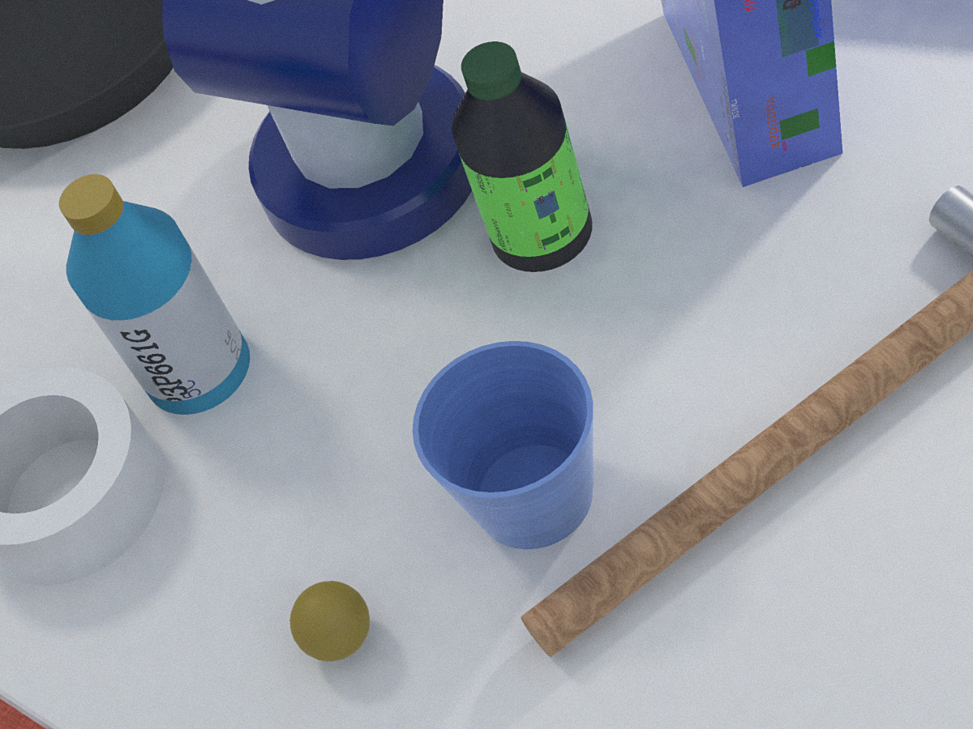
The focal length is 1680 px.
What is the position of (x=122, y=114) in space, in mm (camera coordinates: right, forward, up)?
(-245, 1129, 168)

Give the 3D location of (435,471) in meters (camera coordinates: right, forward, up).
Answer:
(-0.025, 0.821, -0.052)

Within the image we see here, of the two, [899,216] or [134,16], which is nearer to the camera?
[899,216]

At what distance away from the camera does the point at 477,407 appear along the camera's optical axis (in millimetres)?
878

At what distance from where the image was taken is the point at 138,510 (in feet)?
3.037

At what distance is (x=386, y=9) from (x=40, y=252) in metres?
0.315

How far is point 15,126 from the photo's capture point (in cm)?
108.1

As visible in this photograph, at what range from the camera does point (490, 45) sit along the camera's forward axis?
2.906 ft

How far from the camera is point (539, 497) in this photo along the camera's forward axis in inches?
32.04

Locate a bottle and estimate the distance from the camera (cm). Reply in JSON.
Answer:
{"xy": [520, 162], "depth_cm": 89.9}

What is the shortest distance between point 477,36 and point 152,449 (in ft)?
1.163

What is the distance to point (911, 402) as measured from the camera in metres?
0.873

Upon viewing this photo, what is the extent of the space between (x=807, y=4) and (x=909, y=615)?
318 mm

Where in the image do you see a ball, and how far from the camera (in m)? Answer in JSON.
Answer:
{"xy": [329, 620], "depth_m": 0.834}

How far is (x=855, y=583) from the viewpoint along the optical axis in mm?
824

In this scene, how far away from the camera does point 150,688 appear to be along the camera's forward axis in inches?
34.59

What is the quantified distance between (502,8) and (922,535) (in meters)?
0.471

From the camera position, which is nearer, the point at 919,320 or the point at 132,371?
the point at 919,320

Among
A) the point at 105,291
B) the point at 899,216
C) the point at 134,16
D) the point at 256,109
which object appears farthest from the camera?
the point at 134,16
